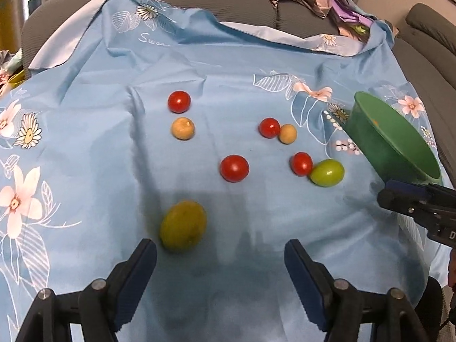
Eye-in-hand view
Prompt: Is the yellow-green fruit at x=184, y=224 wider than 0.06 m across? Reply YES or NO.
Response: NO

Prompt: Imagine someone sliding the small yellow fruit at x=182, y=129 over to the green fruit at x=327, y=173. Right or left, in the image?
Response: Right

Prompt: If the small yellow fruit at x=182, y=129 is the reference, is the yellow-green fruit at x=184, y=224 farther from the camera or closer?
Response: Closer

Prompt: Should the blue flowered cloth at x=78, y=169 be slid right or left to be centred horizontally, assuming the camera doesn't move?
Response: Right

